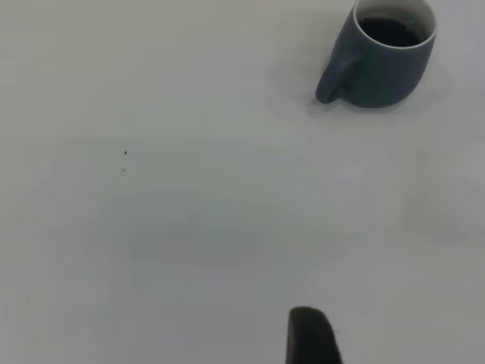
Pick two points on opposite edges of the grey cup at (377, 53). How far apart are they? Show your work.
Real size: about 9.3 cm
Edge pixels: (338, 37), (424, 73)
Size in the image = sqrt((424 - 338)^2 + (73 - 37)^2) = 93 px
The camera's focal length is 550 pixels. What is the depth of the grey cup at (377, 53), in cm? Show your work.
Distance = focal length * real size / size in the image = 550 * 9.3 / 93 = 55.0 cm
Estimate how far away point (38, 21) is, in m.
0.63
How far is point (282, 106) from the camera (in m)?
0.58
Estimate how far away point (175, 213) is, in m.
0.53
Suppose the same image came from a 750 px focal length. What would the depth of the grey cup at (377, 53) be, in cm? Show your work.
Distance = focal length * real size / size in the image = 750 * 9.3 / 93 = 75.0 cm
